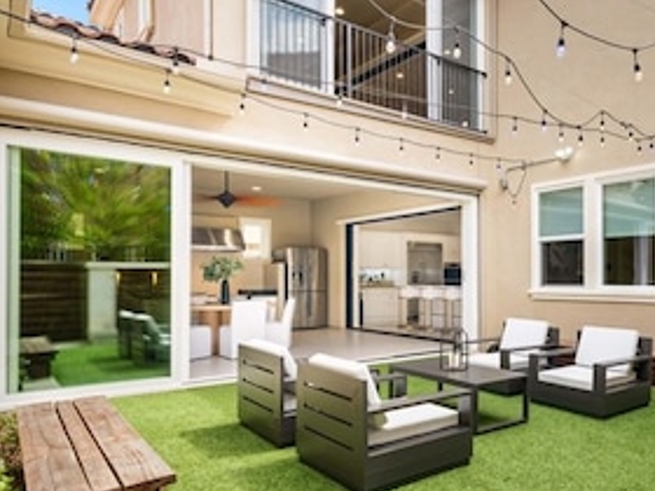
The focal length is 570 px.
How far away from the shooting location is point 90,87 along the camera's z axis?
6.29 m

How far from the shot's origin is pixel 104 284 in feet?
21.3

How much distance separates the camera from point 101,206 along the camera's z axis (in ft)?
21.4

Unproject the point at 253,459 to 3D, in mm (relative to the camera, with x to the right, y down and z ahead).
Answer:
(-460, 1563, 4324)

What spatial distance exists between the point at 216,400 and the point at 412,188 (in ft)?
13.6

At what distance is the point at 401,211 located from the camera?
428 inches

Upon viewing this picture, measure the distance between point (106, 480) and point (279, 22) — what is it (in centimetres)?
601

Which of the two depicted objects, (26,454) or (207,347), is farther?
(207,347)

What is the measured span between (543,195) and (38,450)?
6963mm

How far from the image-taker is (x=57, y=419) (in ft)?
13.4

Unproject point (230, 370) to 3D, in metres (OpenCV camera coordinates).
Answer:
(-1.08, 1.61, 7.70)

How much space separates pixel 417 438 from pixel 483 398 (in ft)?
8.13

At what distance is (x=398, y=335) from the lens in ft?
39.0

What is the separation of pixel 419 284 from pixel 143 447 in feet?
37.1

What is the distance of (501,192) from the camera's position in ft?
29.0

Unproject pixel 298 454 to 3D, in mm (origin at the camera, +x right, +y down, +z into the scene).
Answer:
(-149, 1508, 4187)

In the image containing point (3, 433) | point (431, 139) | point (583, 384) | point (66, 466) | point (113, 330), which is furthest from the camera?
point (431, 139)

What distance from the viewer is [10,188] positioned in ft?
20.0

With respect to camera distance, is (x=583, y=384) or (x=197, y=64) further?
(x=197, y=64)

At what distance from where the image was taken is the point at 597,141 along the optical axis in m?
7.28

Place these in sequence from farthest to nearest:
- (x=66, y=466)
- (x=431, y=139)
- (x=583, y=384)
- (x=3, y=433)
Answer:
(x=431, y=139), (x=583, y=384), (x=3, y=433), (x=66, y=466)

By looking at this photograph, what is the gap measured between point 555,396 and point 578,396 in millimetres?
313

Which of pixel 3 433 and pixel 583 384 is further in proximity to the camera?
pixel 583 384
